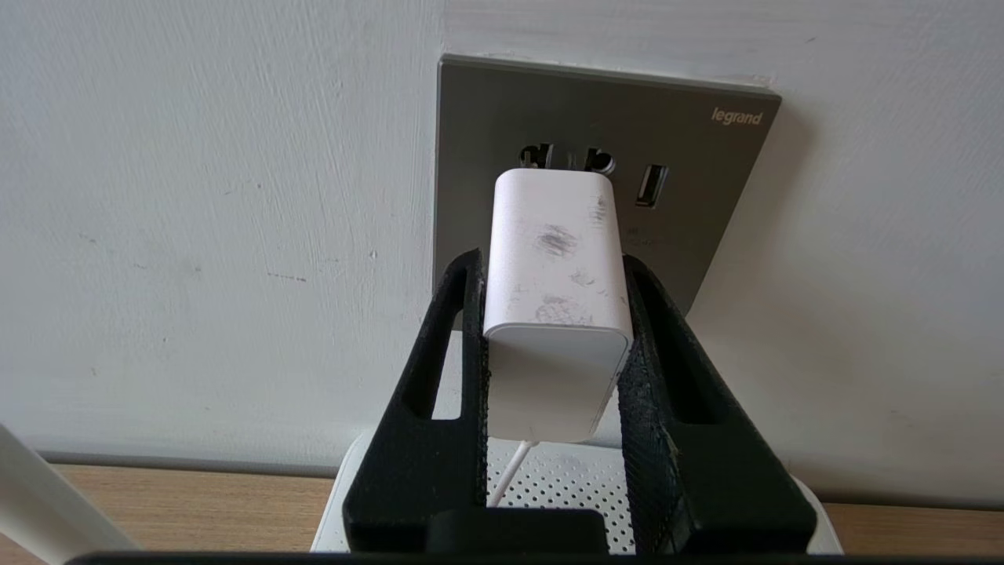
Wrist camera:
Can you estimate how wide the white adapter located at (552, 267) actually is in cm? Tell me briefly. Answer: The white adapter located at (552, 267): about 3 centimeters.
In the real world, how long is the white adapter located at (552, 267) in cm? Tell me briefly. Answer: Roughly 7 centimeters at its longest.
What distance separates the dark grey wall socket located at (707, 180) from the camera in cm? Tell me briefly. Answer: About 14 centimeters.
What is the true 3D distance from the dark grey wall socket located at (707, 180) to the white adapter located at (552, 267) in cm? Tell me briefly. Answer: About 6 centimeters apart.
What's the depth to the white adapter located at (552, 267) in cm? Tell me briefly. Answer: 10 centimeters.
